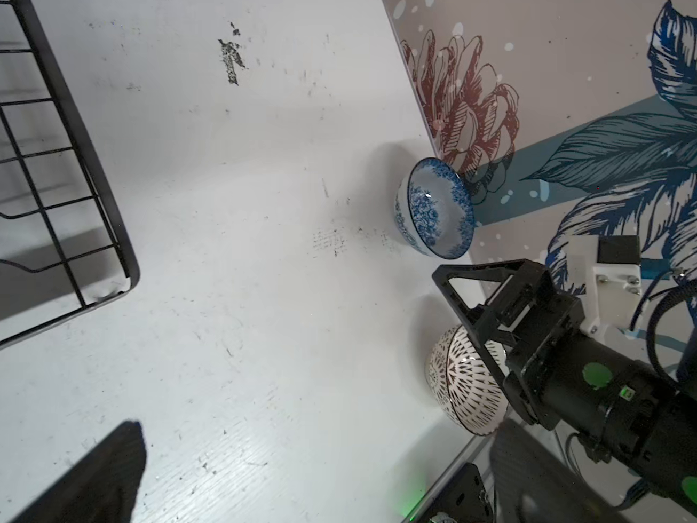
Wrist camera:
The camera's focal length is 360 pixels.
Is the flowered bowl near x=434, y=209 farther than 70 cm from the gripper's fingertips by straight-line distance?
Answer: no
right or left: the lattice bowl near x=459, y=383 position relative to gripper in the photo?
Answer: right
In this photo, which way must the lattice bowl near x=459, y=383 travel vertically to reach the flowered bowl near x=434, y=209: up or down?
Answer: up
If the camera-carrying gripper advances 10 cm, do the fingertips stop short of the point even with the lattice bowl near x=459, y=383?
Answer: yes
